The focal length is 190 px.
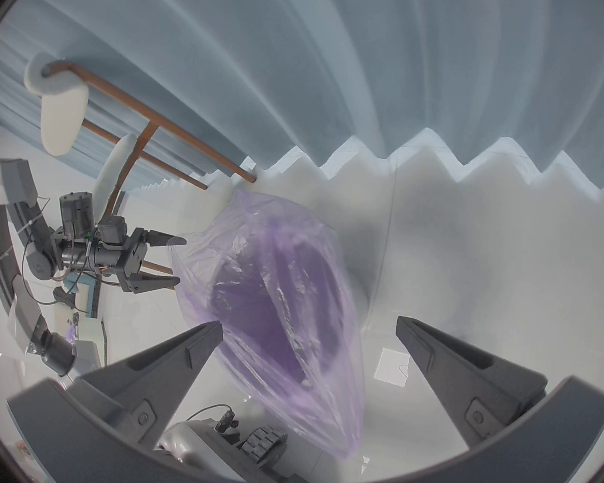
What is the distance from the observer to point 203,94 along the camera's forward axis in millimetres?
350

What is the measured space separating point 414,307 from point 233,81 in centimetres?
65.1

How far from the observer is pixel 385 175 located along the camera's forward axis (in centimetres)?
43.4

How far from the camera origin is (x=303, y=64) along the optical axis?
0.895 ft

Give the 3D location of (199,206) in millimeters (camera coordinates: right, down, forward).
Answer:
(-488, -162, 835)

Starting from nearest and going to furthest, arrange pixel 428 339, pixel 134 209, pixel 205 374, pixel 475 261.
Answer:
1. pixel 428 339
2. pixel 475 261
3. pixel 205 374
4. pixel 134 209

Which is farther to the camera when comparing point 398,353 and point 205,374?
point 205,374

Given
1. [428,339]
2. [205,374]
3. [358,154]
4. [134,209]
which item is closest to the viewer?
[428,339]

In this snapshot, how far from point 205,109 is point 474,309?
746mm

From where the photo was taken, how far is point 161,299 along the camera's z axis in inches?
32.82

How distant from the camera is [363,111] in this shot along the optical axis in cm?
29.8

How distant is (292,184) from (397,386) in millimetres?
590

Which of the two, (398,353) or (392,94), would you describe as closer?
(392,94)

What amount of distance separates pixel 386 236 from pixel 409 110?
274 millimetres

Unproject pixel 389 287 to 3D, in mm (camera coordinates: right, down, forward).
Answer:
(183, 98, 373)

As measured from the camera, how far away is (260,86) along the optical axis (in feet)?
0.918

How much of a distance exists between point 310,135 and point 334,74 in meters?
0.151

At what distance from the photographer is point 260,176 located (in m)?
0.663

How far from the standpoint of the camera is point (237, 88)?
0.374 m

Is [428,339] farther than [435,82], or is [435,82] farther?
[435,82]

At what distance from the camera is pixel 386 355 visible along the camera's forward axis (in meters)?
0.339

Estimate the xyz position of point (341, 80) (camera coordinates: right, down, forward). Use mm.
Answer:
(71, -294, 273)

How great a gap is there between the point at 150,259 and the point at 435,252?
4.632 ft
